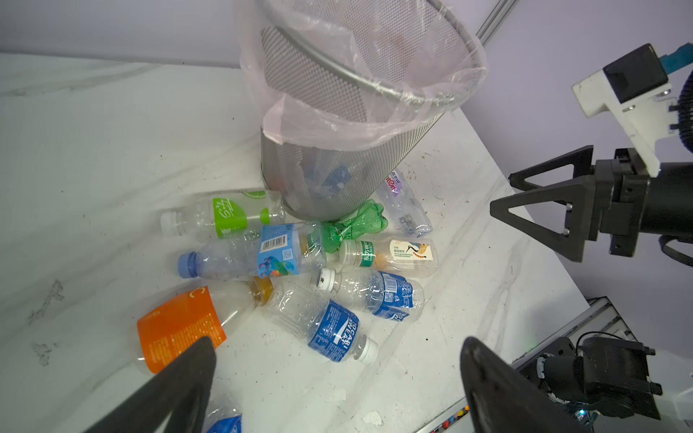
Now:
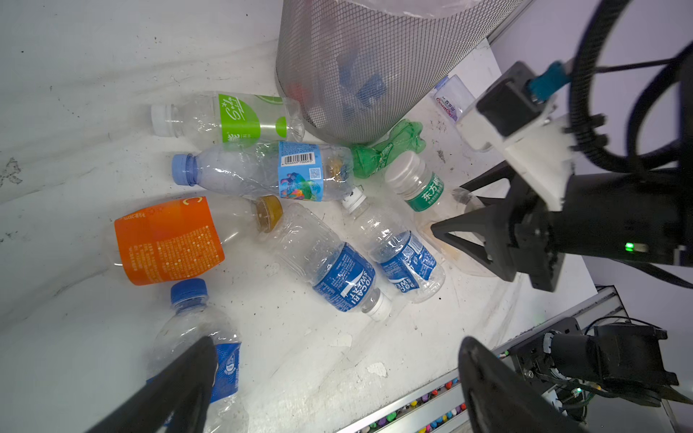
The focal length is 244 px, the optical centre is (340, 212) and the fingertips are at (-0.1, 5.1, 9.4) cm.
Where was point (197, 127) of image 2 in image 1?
[197, 225]
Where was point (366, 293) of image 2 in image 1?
[353, 341]
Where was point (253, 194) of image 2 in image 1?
[244, 276]
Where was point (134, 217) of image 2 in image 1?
[152, 316]
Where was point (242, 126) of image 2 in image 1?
[232, 221]
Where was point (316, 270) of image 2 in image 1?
[308, 328]
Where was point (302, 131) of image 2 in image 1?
[284, 214]
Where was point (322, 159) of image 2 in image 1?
[293, 240]
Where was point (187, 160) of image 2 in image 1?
[190, 257]
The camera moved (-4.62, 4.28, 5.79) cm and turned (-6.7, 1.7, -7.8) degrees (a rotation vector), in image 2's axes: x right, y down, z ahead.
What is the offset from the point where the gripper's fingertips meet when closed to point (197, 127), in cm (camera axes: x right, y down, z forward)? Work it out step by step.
In image 1: (197, 225)
Lens distortion: small, but non-square pixels can throw off triangulation
Estimated depth ≈ 26.4 cm
Right of the camera ≈ -15.4 cm
Down from the camera ≈ -8.7 cm
Offset = (right, down, depth) - fingertips = (-15.4, -8.7, 26.4) - (-0.1, 5.1, 9.4) = (-15.3, -13.8, 17.0) cm
Would the fingertips close on that exact spot? no
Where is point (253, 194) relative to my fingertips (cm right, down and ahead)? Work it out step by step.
In image 1: (244, 276)
Lens distortion: small, but non-square pixels can throw off triangulation
Estimated depth ≈ 29.3 cm
Right of the camera ≈ -10.4 cm
Down from the camera ≈ -2.0 cm
Offset = (right, down, depth) - fingertips = (-10.4, -2.0, 29.3) - (-0.1, 5.1, 9.4) = (-10.3, -7.1, 19.9) cm
Would the fingertips close on that exact spot? no
